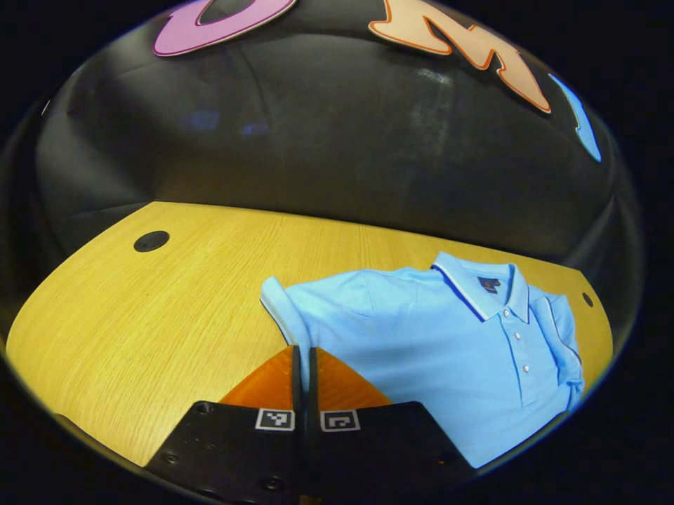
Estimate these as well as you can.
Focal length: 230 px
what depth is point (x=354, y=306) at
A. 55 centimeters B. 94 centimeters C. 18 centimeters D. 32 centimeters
C.
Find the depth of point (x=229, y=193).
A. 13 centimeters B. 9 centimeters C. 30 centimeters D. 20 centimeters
C.
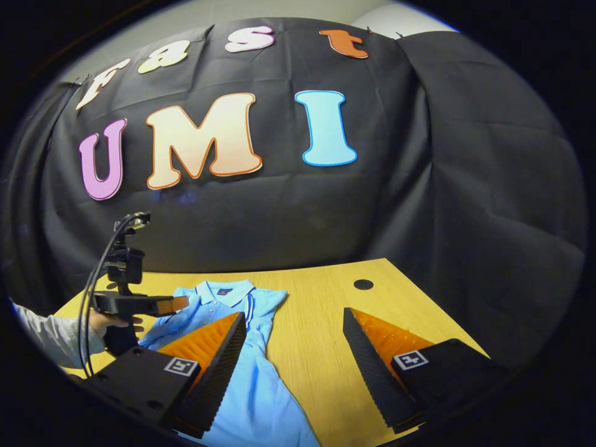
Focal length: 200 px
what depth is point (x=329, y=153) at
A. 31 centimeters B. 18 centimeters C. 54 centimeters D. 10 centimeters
C.
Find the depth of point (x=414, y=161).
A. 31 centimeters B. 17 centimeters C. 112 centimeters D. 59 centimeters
D.
